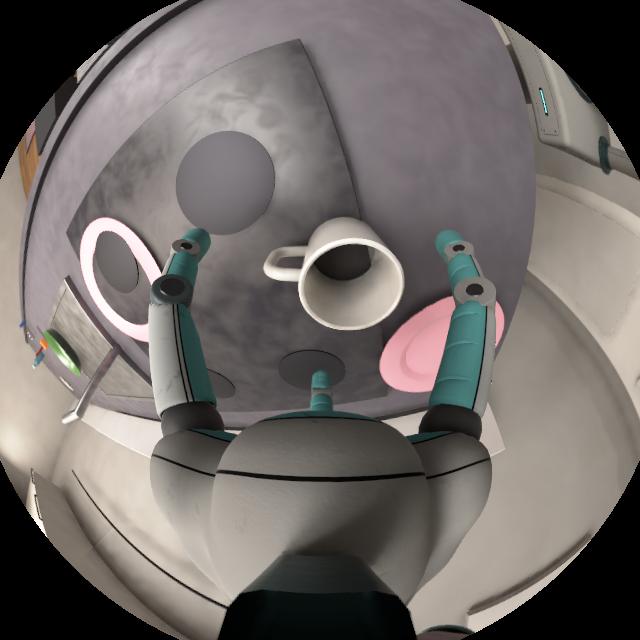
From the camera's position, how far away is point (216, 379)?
1.287 feet

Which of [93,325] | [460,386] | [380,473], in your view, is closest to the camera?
[380,473]

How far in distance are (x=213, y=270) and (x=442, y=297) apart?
0.323m

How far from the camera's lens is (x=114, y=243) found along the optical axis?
19.5 centimetres

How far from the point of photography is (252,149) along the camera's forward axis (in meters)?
0.150

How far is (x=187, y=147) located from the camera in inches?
5.51

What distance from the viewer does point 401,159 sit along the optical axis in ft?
0.544

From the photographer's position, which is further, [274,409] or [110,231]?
[274,409]

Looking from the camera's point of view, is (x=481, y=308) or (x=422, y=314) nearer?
(x=481, y=308)

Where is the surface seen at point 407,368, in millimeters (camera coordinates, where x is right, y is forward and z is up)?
(168, 372, -93)

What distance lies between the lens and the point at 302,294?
0.167 m

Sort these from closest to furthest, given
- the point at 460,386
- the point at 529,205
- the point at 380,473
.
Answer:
the point at 380,473 < the point at 460,386 < the point at 529,205

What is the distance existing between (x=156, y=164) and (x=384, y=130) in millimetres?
258

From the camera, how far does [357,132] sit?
15.1cm

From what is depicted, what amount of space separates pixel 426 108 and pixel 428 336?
33.0cm

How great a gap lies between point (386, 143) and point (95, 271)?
1.649 feet

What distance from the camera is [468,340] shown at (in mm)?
64

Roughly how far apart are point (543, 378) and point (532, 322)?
32.1 cm

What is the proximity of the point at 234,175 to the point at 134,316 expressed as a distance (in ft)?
1.077

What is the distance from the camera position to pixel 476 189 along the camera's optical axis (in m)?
0.172

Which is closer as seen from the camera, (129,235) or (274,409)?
(129,235)

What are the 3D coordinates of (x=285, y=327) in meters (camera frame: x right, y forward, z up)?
(-0.050, 0.301, -0.011)

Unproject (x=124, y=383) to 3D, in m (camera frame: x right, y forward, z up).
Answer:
(-0.684, 0.486, -0.222)
